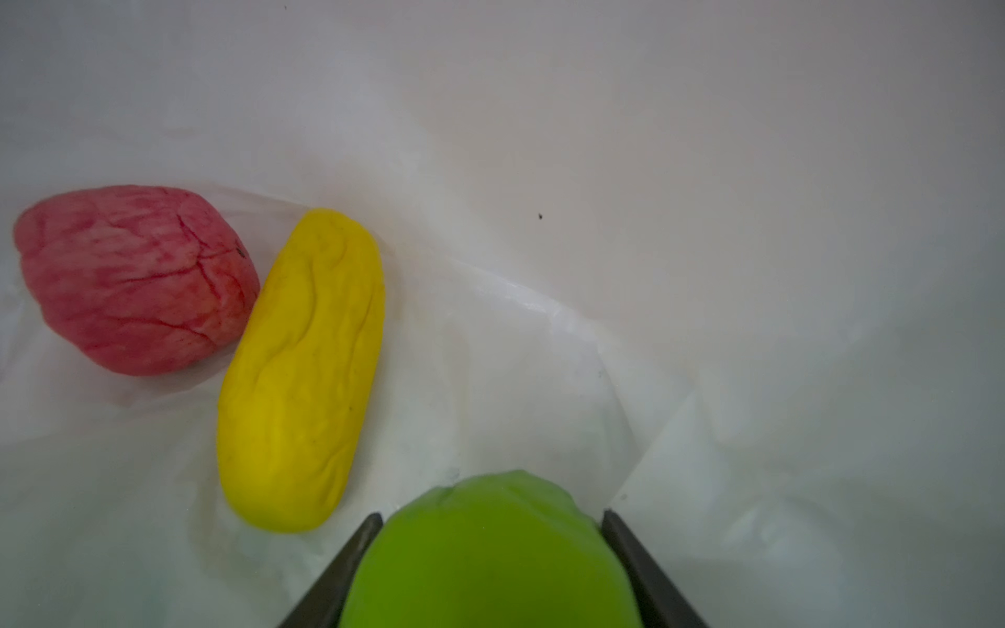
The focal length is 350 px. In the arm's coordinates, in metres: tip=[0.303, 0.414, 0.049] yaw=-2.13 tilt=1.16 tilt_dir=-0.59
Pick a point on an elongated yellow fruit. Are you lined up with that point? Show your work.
Elongated yellow fruit: pixel (298, 380)
Going straight down, the gripper lands at: (481, 560)
Gap right in the picture: about -0.065 m
Gap up in the picture: about 0.043 m
Picture right, in the arm's axes = (cos(yaw), sin(yaw)) = (cos(-2.13), sin(-2.13)) = (-0.531, -0.848)
Picture up, in the arm's axes = (-sin(yaw), cos(yaw)) = (0.848, -0.531)
Move = gap right * picture right + gap up * picture up = -0.065 * (-0.531, -0.848) + 0.043 * (0.848, -0.531) = (0.071, 0.032) m
New position = tip + move = (0.303, 0.414) + (0.071, 0.032) = (0.374, 0.446) m
Distance to move = sqrt(0.071^2 + 0.032^2) = 0.078 m
Lined up (within 0.02 m)? 0.078 >= 0.02, so no
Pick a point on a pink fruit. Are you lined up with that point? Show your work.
Pink fruit: pixel (137, 269)
Going straight down, the gripper lands at: (481, 560)
Gap right in the picture: about -0.121 m
Gap up in the picture: about 0.071 m
Picture right, in the arm's axes = (cos(yaw), sin(yaw)) = (cos(-2.13), sin(-2.13)) = (-0.531, -0.848)
Picture up, in the arm's axes = (-sin(yaw), cos(yaw)) = (0.848, -0.531)
Move = gap right * picture right + gap up * picture up = -0.121 * (-0.531, -0.848) + 0.071 * (0.848, -0.531) = (0.124, 0.065) m
New position = tip + move = (0.303, 0.414) + (0.124, 0.065) = (0.427, 0.479) m
Distance to move = sqrt(0.124^2 + 0.065^2) = 0.140 m
Lined up (within 0.02 m)? 0.140 >= 0.02, so no
